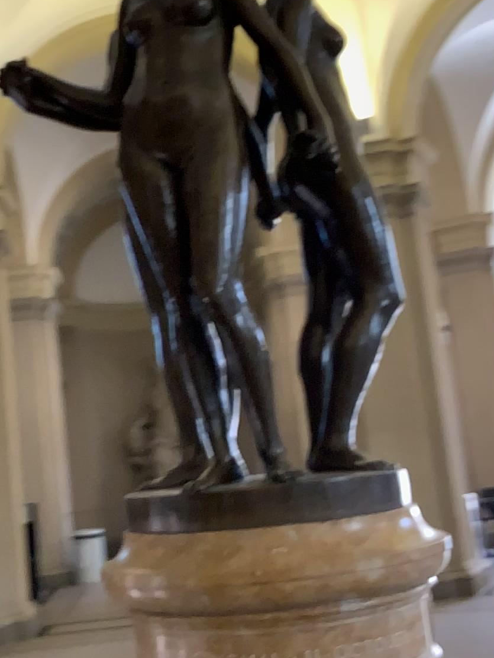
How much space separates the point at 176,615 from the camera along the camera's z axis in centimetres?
133

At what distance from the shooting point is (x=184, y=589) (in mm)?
1296

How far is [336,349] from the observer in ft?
5.03

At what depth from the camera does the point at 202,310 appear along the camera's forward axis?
54.2 inches

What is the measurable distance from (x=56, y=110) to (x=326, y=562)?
2.69ft

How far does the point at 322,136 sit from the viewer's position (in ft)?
4.99

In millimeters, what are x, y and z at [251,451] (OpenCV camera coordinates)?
(7, 178, 1385)

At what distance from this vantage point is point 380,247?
1.54 metres

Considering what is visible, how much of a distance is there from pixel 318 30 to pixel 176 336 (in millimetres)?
550

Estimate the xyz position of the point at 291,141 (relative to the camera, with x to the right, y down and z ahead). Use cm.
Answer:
(7, -30, 154)

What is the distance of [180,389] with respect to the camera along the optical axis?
153 centimetres

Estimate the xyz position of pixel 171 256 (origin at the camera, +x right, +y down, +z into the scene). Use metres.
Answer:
(-0.11, -0.11, 1.42)

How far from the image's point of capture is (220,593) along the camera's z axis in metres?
1.28

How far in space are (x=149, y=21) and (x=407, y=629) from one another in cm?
98

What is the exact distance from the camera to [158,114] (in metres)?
1.41
